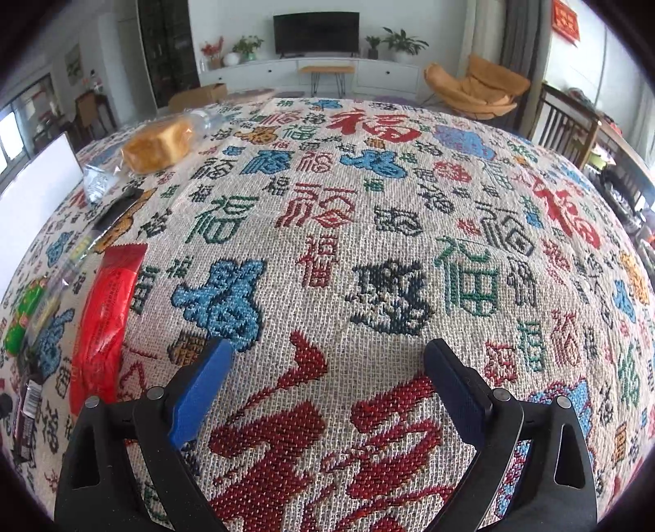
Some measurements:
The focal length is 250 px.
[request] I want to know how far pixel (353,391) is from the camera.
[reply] 10.1 cm.
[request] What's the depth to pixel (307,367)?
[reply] 10.9 cm.
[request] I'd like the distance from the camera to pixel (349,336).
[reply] 11.7 cm.
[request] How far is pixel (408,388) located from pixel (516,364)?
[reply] 6.6 cm.
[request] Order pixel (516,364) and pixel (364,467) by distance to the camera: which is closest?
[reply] Pixel (364,467).
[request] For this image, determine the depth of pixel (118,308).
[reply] 10.0 cm.
